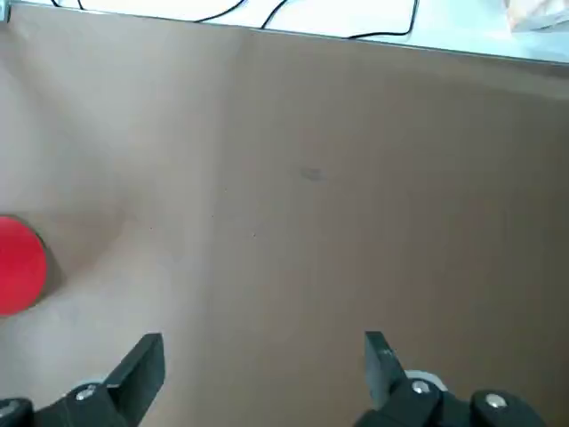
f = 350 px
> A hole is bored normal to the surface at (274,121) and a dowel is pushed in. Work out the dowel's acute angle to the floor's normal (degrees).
0
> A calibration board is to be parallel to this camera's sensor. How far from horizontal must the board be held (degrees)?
2
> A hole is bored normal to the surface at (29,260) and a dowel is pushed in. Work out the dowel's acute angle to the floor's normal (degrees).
90
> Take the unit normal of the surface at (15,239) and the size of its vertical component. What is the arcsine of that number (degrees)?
2
